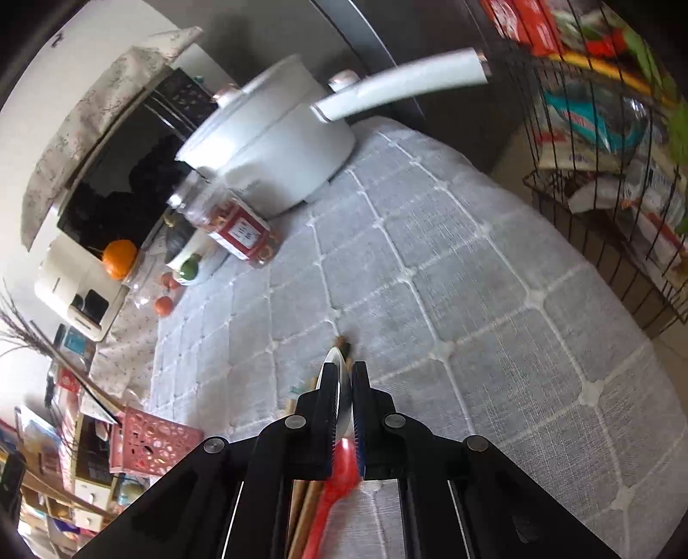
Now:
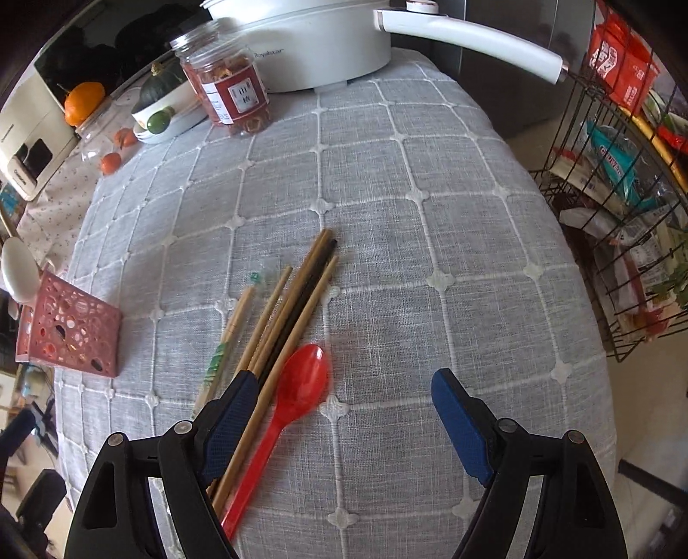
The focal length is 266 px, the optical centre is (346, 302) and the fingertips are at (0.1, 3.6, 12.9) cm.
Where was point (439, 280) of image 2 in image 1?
[441, 350]
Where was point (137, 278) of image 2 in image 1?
[208, 403]
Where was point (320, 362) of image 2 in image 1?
[350, 451]
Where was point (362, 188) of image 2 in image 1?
[360, 286]
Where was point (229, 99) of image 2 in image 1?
[234, 240]
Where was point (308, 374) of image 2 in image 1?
[343, 462]
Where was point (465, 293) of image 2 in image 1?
[469, 353]
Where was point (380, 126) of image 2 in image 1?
[363, 216]
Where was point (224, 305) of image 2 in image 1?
[276, 416]
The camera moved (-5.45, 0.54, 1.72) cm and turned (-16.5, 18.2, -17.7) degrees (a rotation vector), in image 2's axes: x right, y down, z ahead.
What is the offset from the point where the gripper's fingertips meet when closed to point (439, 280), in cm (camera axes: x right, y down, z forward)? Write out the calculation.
In image 1: (441, 350)
Lens distortion: small
Corrected for the turn = (441, 350) rotated by (16.5, -18.2, 17.7) degrees = (347, 285)
Disparity in x = 347 - 439 = -92 px
Pixels from centre = 347 - 346 = 1 px
Depth = (focal length · move right - pixels from centre · move ahead) / disparity = (266 · (-5.45) - 1 · 1.72) / (-92) = (-1449.7 - 1.72) / (-92) = -1451.42 / (-92) = 15.8 cm
Right of the camera ≈ 5.8 cm
Down from the camera ≈ -1.4 cm
From the fingertips = (right, down, depth) - fingertips = (5.8, -1.4, 15.8) - (0.1, 3.6, 12.9) = (5.7, -5.0, 2.9) cm
Between the fingers? no
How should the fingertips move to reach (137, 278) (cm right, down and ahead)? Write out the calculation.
In image 1: (208, 403)
Lens distortion: too large to triangulate
Estimated depth ≈ 19.4 cm
Right of the camera ≈ -19.8 cm
Down from the camera ≈ -2.3 cm
From the fingertips = (right, down, depth) - fingertips = (-19.8, -2.3, 19.4) - (0.1, 3.6, 12.9) = (-19.9, -5.9, 6.5) cm
Between the fingers? no
